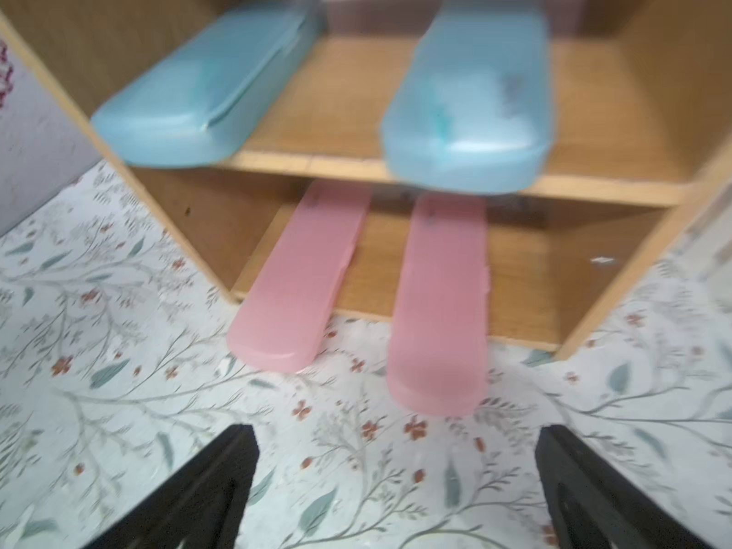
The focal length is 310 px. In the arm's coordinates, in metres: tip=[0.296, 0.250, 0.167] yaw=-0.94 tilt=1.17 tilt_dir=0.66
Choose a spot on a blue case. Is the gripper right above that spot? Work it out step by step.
Blue case: at (468, 122)
Where the gripper would land: (411, 506)
Gap right in the picture ≈ 0.032 m
Gap up in the picture ≈ 0.108 m
Picture right, in the arm's axes = (cos(yaw), sin(yaw)) = (cos(-0.94), sin(-0.94)) = (0.590, -0.808)
Picture up, in the arm's axes = (-sin(yaw), cos(yaw)) = (0.808, 0.590)
Move = gap right · picture right + gap up · picture up = 0.032 · (0.590, -0.808) + 0.108 · (0.808, 0.590) = (0.106, 0.038) m
New position = tip + move = (0.296, 0.250) + (0.106, 0.038) = (0.402, 0.288) m
Distance to move = √(0.106² + 0.038²) = 0.113 m
Lined up (within 0.02 m)? 0.113 ≥ 0.02, so no
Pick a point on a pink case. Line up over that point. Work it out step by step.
Pink case: at (276, 330)
Where the gripper would land: (411, 506)
Gap right in the picture ≈ -0.112 m
Gap up in the picture ≈ 0.110 m
Picture right, in the arm's axes = (cos(yaw), sin(yaw)) = (cos(-0.94), sin(-0.94)) = (0.590, -0.808)
Picture up, in the arm's axes = (-sin(yaw), cos(yaw)) = (0.808, 0.590)
Move = gap right · picture right + gap up · picture up = -0.112 · (0.590, -0.808) + 0.110 · (0.808, 0.590) = (0.023, 0.155) m
New position = tip + move = (0.296, 0.250) + (0.023, 0.155) = (0.319, 0.405) m
Distance to move = √(0.023² + 0.155²) = 0.157 m
Lined up before the move (within 0.02 m)? 0.157 ≥ 0.02, so no
